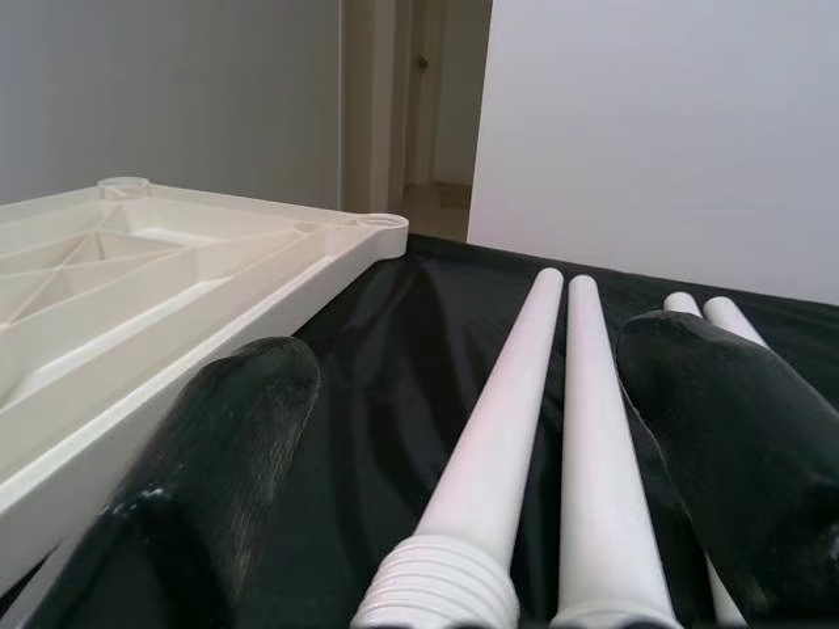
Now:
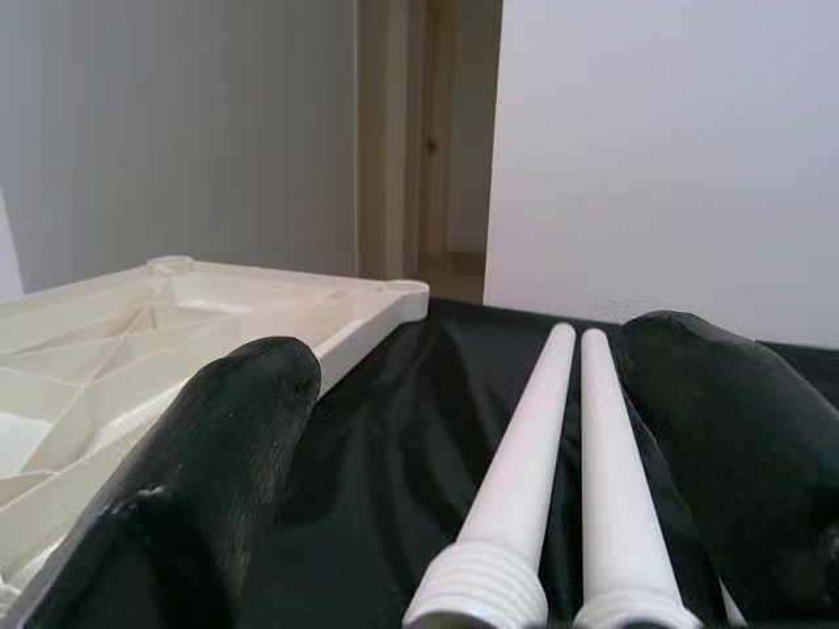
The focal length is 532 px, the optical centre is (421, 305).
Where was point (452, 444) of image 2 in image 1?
[424, 400]
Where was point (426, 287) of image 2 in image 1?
[406, 222]
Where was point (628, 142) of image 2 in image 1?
[635, 67]
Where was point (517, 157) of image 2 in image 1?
[511, 80]
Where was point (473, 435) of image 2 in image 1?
[447, 391]
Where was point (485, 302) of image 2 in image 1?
[469, 240]
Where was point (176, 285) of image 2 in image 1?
[129, 210]
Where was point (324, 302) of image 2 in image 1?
[292, 235]
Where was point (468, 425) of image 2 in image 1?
[442, 378]
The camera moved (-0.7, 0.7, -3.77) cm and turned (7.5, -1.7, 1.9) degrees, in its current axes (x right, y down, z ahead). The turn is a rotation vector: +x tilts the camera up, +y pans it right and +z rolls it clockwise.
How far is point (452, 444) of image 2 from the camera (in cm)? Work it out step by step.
Match in image 1: (424, 400)
Lens distortion: small
Corrected for the turn = (424, 400) rotated by (-7.5, 1.7, -1.9) degrees = (445, 474)
Parallax in y = 474 - 444 = 30 px
Pixels from centre = 474 - 305 = 169 px
Depth = (focal length * move down - pixels from centre * move ahead) / parallax = (532 * 0.7 - 169 * (-3.77)) / 30 = (372.4 - (-637.13)) / 30 = 1009.53 / 30 = 33.7 cm
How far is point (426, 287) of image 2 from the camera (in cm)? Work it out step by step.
Match in image 1: (406, 222)
Lens distortion: small
Corrected for the turn = (406, 222) rotated by (-7.5, 1.7, -1.9) degrees = (420, 293)
Parallax in x = 420 - 426 = -6 px, too small to triangulate
Estimated depth ≈ 53.9 cm
